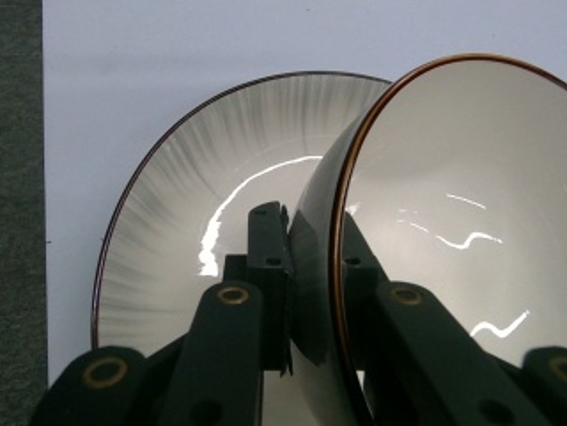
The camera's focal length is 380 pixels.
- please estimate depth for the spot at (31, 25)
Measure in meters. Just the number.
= 0.806
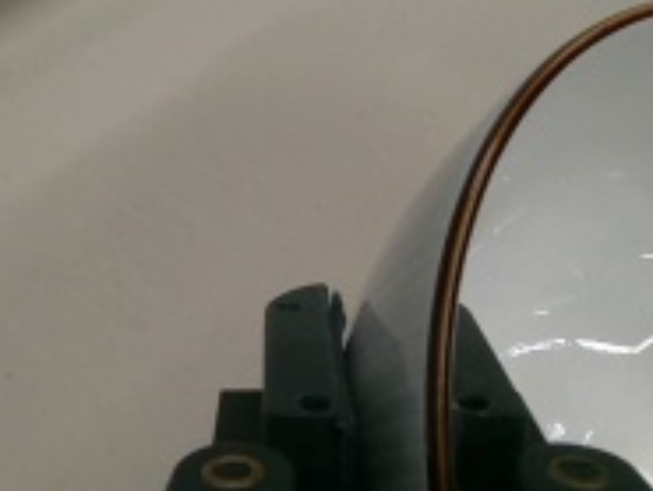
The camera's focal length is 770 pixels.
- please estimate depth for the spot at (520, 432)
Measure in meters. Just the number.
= 0.065
